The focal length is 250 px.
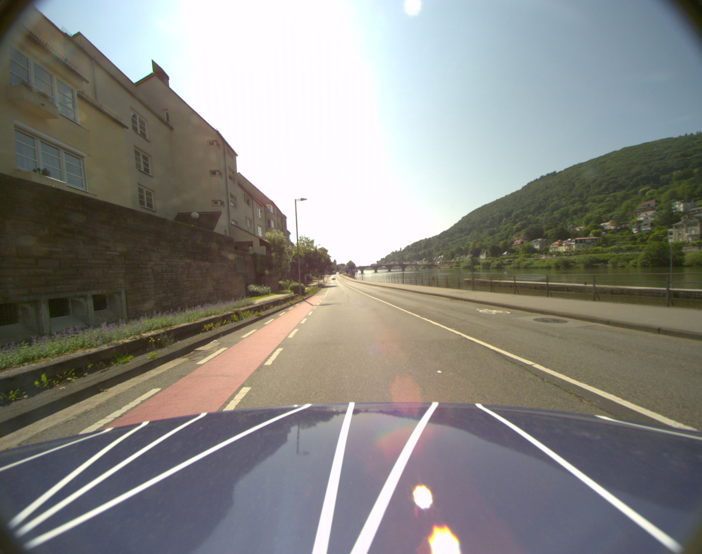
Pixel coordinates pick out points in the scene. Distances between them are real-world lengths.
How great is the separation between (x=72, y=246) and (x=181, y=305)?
4.74 metres

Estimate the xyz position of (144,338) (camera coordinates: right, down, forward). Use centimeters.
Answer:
(-436, 123, 517)

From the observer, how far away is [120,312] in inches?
319

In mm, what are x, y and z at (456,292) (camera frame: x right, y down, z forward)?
(7479, 919, 17766)

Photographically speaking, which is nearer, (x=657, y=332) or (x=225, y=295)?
(x=657, y=332)

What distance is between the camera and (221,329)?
7456 mm

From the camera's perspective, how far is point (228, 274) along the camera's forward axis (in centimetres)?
1556

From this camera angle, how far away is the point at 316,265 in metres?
47.3

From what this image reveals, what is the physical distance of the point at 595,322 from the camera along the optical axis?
7.20m

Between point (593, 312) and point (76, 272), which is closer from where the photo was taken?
point (76, 272)

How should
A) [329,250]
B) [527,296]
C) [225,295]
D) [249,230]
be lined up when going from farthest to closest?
[329,250] → [249,230] → [225,295] → [527,296]

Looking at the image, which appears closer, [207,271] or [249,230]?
[207,271]

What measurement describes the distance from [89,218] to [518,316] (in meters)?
14.5

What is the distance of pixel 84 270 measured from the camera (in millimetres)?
7021

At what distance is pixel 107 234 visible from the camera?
309 inches

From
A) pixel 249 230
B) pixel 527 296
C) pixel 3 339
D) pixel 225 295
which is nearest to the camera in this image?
pixel 3 339

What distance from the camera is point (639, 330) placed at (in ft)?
20.2

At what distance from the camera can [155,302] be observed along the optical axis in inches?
376

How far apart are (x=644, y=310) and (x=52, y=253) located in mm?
17175

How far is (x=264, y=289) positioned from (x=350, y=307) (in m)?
11.1

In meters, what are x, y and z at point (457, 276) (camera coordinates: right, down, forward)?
(8.40, -0.22, 19.76)

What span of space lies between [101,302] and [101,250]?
1.62m

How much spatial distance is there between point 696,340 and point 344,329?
26.2 ft
